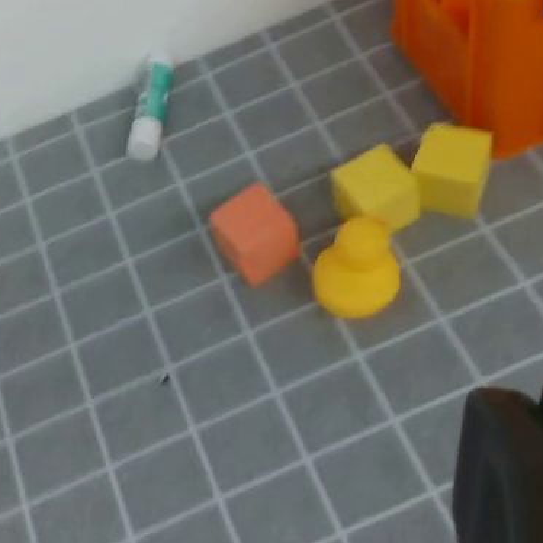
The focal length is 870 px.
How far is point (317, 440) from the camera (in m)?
0.46
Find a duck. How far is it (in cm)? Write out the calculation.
Location: (356, 270)
Edge pixels: (356, 217), (356, 318)
Span in the image = 318 - 217 = 101 px
Physical span ~ 5.6 cm
Depth = focal length * physical span / span in the image = 870 * 5.6 / 101 = 48.2 cm
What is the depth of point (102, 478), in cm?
47.5
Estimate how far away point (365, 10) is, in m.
0.62
